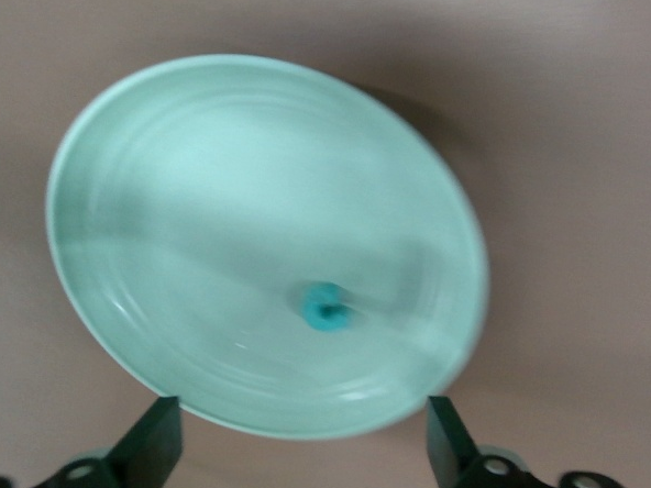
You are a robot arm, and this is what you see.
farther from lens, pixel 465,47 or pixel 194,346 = Pixel 194,346
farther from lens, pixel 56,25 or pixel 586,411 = Pixel 586,411
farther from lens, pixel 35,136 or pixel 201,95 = Pixel 35,136
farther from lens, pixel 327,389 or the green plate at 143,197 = Pixel 327,389
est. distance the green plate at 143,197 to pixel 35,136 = 0.061 meters
